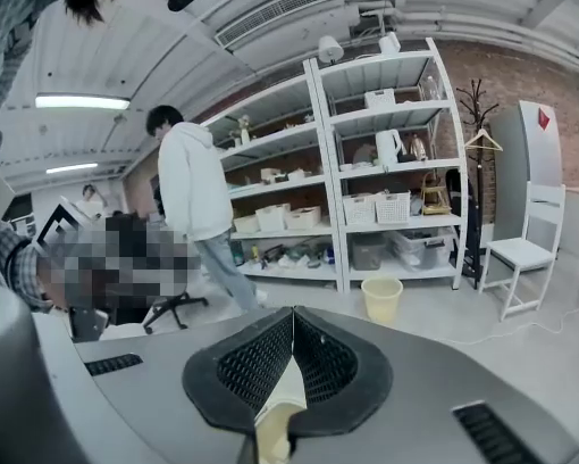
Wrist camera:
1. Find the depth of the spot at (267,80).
The distance between the camera and the spot at (267,80) comes out to 1.8 m.
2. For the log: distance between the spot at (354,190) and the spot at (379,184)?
Measured point to point, the spot at (354,190) and the spot at (379,184) are 0.3 m apart.
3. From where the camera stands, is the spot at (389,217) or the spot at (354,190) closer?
Measured from the camera, the closer of the spot at (389,217) and the spot at (354,190) is the spot at (389,217).
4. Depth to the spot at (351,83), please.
The spot at (351,83) lies at roughly 1.2 m from the camera.
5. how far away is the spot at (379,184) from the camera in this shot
The photo places the spot at (379,184) at a depth of 1.7 m.
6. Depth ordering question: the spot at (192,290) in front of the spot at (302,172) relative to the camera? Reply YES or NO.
NO
